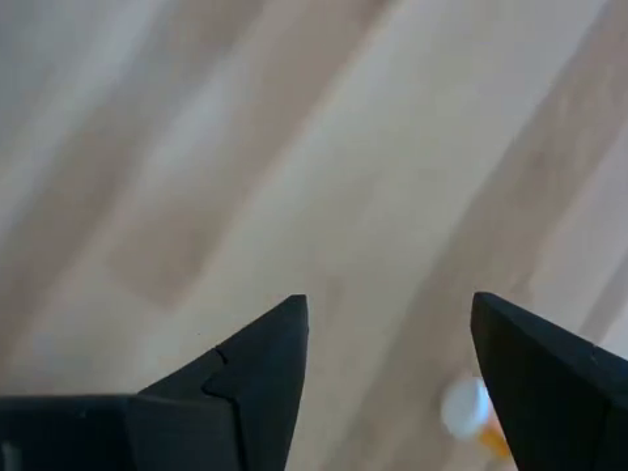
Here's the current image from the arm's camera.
Is the white cap at pixel 467,407 positioned to the left or right of the gripper in this frame? Answer in a sentence.
The lateral correction needed for the white cap at pixel 467,407 is to the right.

Along the viewing direction, how far away is the white cap at pixel 467,407? Answer in a sentence.
The distance between the lens and the white cap at pixel 467,407 is 21.1 cm.

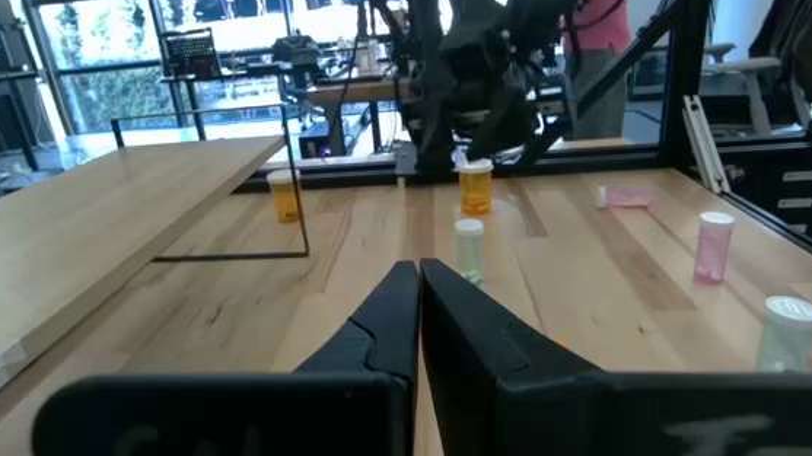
Is the white cap at pixel 793,312 positioned to the left or right of the gripper in this frame? Answer in a sentence.
The lateral correction needed for the white cap at pixel 793,312 is to the right.

Along the viewing direction, how far away is the pink bottle at pixel 715,230? Answer in a sentence.
The distance between the lens and the pink bottle at pixel 715,230 is 41.0 cm.

